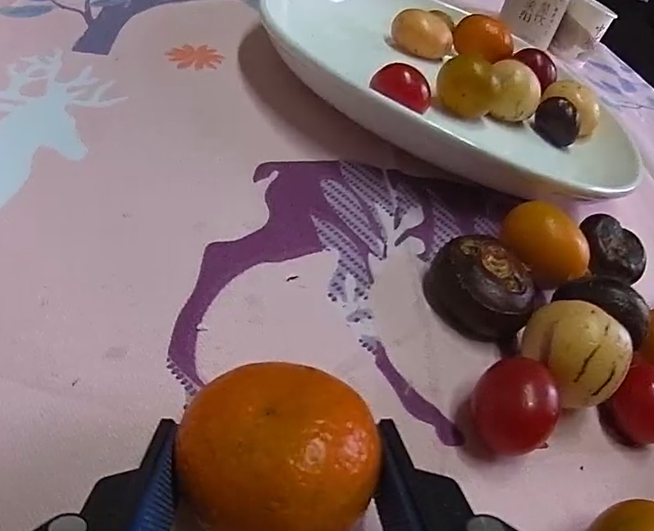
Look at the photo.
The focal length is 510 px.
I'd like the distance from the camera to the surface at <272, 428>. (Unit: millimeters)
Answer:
93 millimeters
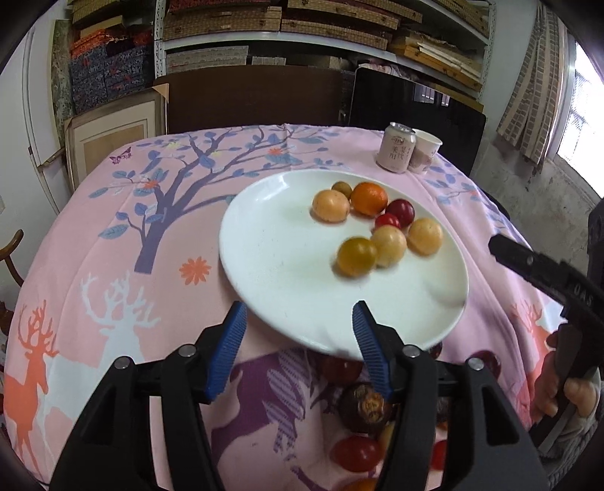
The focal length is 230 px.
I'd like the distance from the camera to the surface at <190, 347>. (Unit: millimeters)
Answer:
75 millimeters
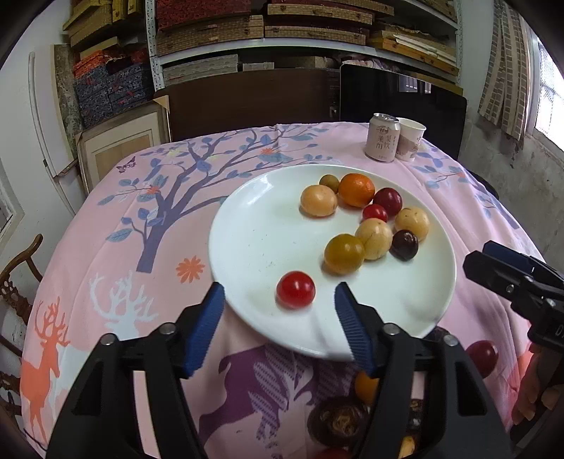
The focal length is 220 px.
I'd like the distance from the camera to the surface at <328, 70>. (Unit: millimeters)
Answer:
856 millimeters
